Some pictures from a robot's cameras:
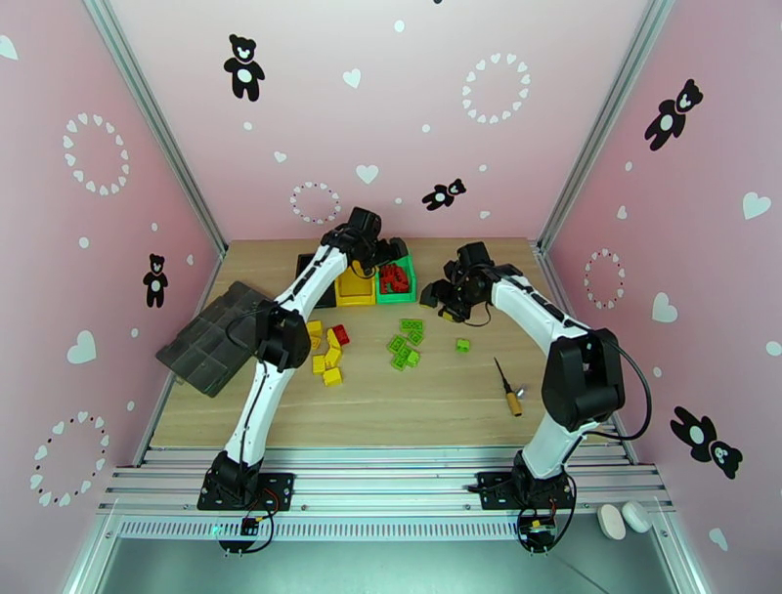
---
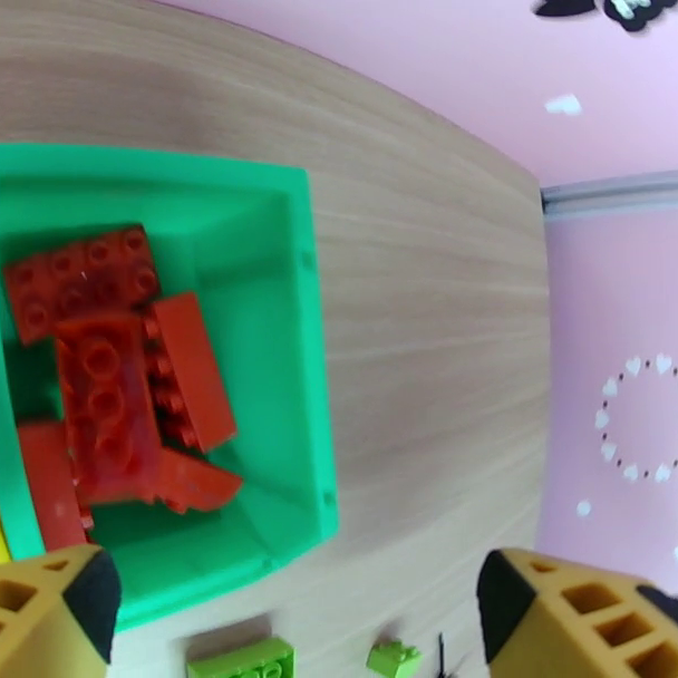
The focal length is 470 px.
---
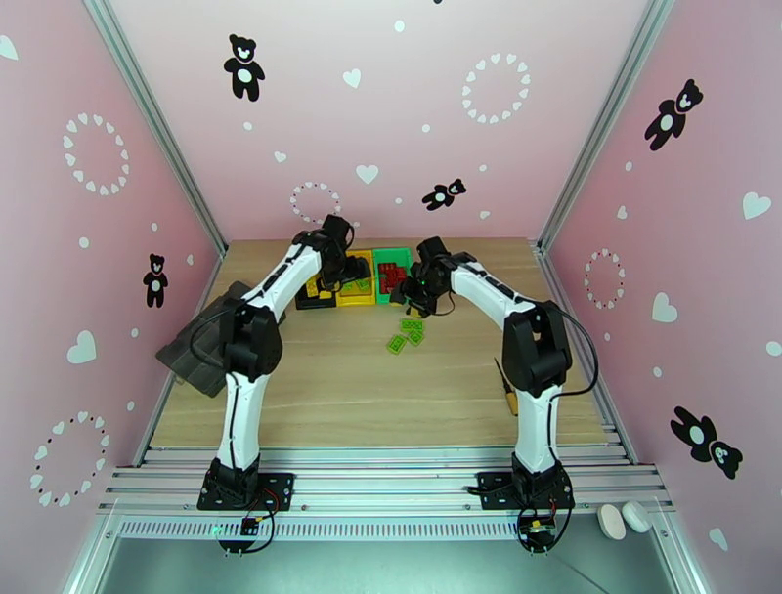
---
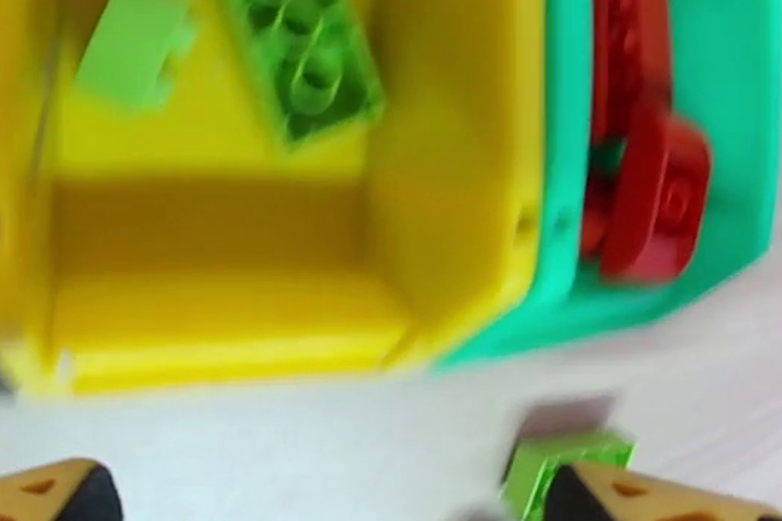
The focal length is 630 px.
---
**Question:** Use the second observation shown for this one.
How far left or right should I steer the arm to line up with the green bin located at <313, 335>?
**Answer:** Right 0.5 cm

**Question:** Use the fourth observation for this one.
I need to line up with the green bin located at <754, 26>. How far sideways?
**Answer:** Right 15.1 cm

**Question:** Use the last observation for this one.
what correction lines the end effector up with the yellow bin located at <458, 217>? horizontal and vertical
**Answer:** Right 3.1 cm, up 0.8 cm

